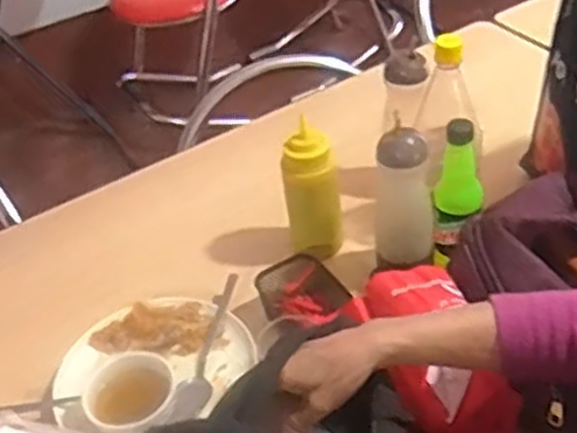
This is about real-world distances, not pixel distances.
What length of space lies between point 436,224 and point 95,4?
1.80 metres

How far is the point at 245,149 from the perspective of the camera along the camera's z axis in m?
1.19

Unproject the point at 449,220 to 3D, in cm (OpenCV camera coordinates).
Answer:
(18.9, 0.4, 94.2)

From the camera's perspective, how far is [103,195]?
1.16 metres

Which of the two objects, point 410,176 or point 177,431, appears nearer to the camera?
point 177,431

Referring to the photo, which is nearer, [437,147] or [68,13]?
[437,147]

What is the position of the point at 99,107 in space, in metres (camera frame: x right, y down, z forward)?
(-0.587, -0.336, 2.546)

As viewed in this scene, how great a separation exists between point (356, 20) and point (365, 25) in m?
0.04

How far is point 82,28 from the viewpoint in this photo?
238.0cm

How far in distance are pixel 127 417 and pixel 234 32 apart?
6.731 ft

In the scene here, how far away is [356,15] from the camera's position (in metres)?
2.77

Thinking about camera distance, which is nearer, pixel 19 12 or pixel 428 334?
pixel 428 334

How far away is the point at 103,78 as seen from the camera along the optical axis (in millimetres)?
2493

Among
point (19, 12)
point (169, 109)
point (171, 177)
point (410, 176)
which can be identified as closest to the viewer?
point (410, 176)

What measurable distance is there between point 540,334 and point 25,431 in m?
0.52

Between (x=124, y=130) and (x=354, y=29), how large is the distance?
865 millimetres

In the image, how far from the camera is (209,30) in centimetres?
216.8

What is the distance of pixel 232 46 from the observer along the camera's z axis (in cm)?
276.5

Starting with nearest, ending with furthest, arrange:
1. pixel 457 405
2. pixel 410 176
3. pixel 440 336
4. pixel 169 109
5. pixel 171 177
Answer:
pixel 440 336 < pixel 457 405 < pixel 410 176 < pixel 171 177 < pixel 169 109

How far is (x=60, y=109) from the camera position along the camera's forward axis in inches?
99.16

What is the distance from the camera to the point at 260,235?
107.0cm

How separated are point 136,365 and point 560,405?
438mm

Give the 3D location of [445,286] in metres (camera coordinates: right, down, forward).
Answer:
(0.160, 0.071, 0.813)
